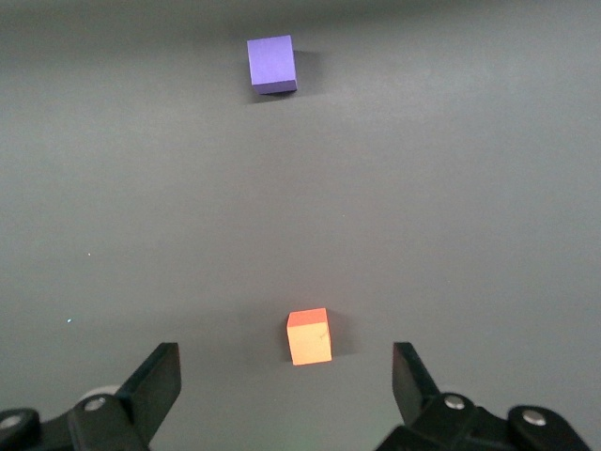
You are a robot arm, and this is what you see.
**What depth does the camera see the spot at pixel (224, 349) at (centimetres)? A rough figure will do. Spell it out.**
Sixty-two centimetres.

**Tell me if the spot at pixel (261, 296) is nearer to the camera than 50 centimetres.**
No.

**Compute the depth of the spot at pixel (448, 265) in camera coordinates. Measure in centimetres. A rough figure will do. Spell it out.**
Fifty-nine centimetres.

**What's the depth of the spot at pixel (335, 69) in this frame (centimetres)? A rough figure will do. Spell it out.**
Fifty-five centimetres.

